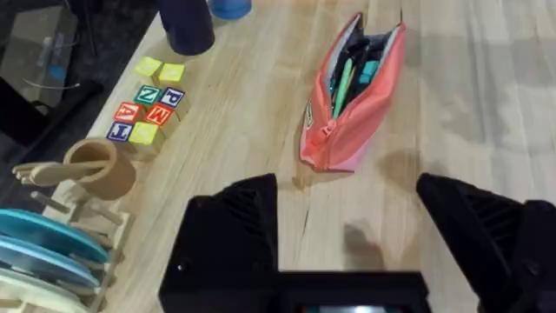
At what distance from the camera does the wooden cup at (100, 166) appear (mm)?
roughly 361 mm
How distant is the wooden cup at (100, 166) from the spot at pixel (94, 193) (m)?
roughly 0.038 m
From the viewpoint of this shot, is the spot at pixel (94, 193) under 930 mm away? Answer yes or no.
yes
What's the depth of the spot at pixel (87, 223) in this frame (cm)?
roughly 37.6 cm
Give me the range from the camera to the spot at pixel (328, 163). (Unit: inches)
roughly 15.2 in
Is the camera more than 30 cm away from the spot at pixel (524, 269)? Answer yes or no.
no
